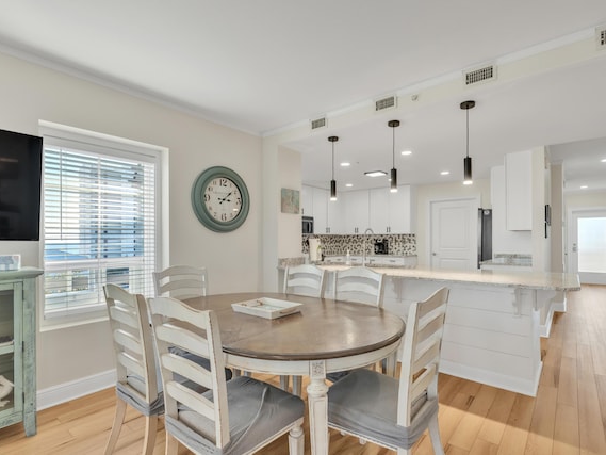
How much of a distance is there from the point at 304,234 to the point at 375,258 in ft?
5.00

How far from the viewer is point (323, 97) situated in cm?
297

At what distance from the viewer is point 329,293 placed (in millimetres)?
3616

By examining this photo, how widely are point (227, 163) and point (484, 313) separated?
2.87 meters

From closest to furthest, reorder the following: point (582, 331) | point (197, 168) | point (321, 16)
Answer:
point (321, 16), point (197, 168), point (582, 331)

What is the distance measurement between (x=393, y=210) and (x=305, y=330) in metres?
5.43

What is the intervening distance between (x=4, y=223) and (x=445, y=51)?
3.04 metres

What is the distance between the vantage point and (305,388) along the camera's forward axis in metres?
2.70

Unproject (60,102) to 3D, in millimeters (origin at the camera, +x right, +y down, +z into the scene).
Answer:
(-1771, -912, 2545)

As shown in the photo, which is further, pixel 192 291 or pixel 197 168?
pixel 197 168

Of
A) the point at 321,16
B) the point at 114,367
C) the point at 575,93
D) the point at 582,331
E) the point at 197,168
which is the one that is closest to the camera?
the point at 321,16

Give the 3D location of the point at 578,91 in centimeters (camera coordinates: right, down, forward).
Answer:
(196, -97, 233)

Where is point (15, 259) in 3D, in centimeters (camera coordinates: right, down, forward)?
(-179, 20, 218)

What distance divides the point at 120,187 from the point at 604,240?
10.6 metres

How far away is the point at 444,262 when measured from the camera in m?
6.47

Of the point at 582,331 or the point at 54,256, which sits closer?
the point at 54,256

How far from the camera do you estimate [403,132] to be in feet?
11.2

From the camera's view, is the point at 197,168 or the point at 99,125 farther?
the point at 197,168

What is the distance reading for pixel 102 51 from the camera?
233 cm

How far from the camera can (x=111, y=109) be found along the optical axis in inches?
110

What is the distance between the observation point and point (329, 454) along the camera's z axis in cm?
191

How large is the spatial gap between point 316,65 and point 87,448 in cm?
281

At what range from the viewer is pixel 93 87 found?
8.87 ft
